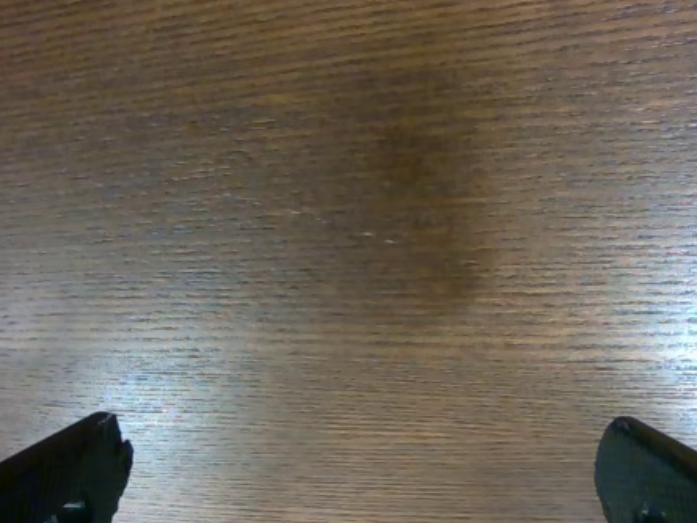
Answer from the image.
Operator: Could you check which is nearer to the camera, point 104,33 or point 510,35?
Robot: Point 510,35
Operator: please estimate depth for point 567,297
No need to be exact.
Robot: 128 mm
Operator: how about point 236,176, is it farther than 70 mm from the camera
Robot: Yep
